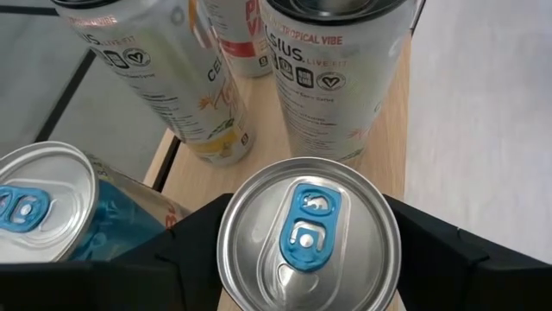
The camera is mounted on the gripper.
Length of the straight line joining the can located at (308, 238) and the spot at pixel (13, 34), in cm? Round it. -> 255 cm
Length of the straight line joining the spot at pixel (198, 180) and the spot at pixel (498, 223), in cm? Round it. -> 25 cm
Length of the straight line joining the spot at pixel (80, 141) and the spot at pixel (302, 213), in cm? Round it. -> 158 cm
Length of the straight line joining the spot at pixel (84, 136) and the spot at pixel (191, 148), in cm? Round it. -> 144 cm
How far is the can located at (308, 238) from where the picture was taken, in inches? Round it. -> 3 in
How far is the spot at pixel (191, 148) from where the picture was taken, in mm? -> 208 mm
